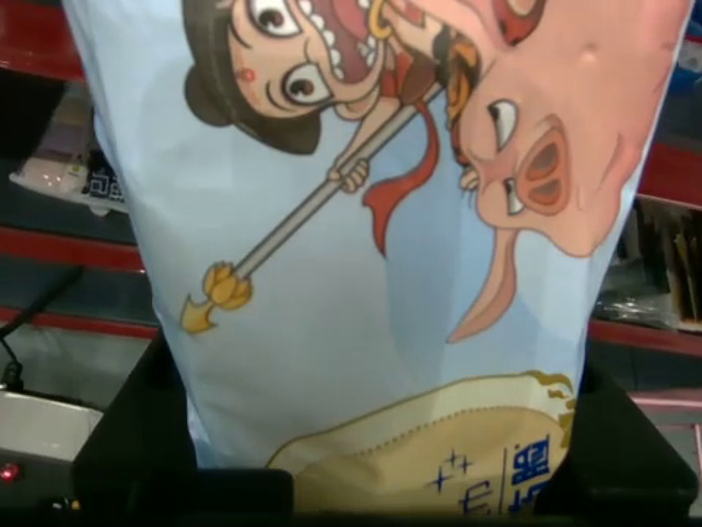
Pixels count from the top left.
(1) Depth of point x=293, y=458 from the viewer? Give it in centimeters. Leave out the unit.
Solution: 7.1
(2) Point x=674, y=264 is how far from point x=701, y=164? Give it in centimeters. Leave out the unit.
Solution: 56.9
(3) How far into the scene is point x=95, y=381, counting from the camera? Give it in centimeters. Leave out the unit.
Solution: 98.1
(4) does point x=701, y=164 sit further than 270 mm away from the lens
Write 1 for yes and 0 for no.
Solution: 1
